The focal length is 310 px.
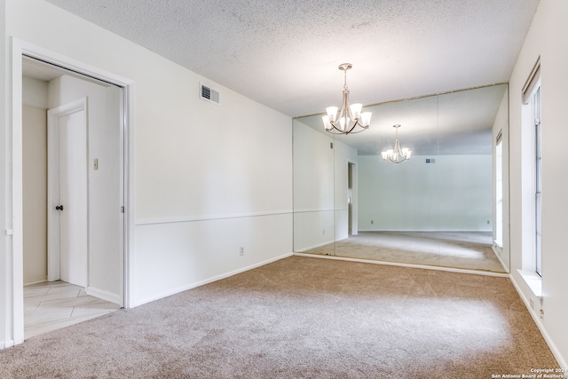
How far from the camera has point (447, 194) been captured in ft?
15.3

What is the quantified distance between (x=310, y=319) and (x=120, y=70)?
2.84m

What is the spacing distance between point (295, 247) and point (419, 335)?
3.41 meters

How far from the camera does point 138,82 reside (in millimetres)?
3029

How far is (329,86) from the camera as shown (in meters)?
4.07

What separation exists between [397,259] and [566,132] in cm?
337

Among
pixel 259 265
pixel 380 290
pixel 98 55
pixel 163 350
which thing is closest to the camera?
pixel 163 350

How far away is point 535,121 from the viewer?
302 centimetres

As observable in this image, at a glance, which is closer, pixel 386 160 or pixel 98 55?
pixel 98 55

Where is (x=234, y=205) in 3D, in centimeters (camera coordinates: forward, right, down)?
(426, -68, 22)

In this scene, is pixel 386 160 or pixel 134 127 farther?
pixel 386 160

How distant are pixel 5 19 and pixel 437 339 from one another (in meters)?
3.81

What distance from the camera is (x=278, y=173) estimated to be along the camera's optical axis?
525 cm

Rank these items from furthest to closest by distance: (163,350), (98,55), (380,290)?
(380,290), (98,55), (163,350)

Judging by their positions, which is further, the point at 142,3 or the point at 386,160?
the point at 386,160

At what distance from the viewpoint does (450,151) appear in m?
4.61

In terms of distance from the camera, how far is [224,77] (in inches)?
150

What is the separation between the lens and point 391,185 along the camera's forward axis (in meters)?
5.18

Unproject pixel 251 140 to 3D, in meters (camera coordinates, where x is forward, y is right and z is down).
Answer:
(4.62, -0.49, -0.73)

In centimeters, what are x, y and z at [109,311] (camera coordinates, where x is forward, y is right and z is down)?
(286, -162, 113)

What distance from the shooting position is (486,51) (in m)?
3.09

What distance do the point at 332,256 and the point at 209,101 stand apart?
10.7 ft

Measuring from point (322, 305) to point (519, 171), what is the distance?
2461mm
